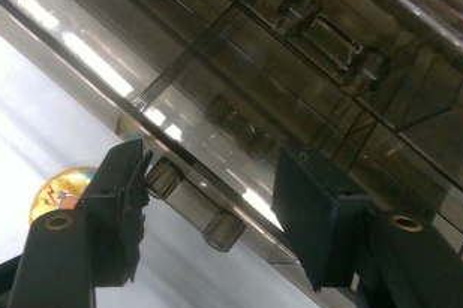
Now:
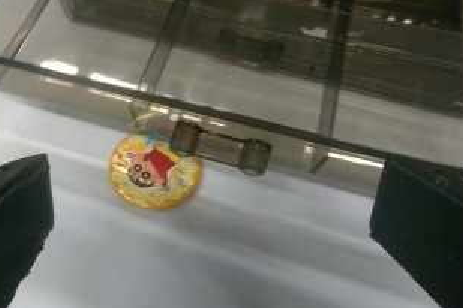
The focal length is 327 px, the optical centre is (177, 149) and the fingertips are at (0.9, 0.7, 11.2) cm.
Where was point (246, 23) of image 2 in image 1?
[247, 99]
